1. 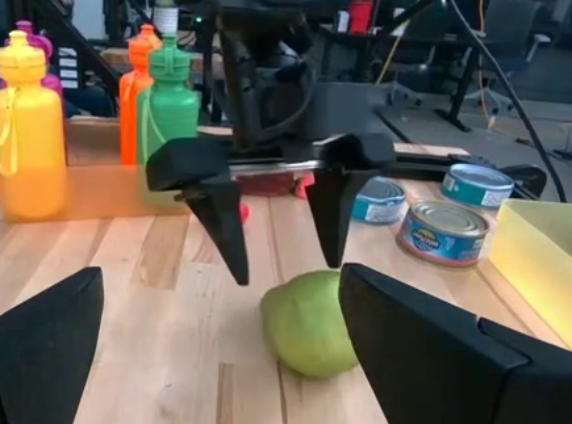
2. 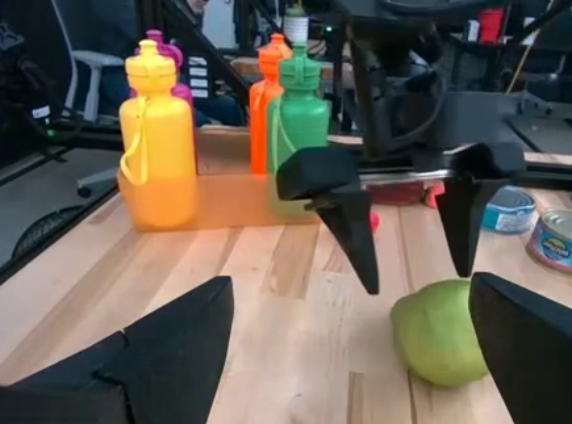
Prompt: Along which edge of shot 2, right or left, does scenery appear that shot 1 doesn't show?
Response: Left.

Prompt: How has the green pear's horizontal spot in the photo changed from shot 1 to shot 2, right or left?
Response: Right.

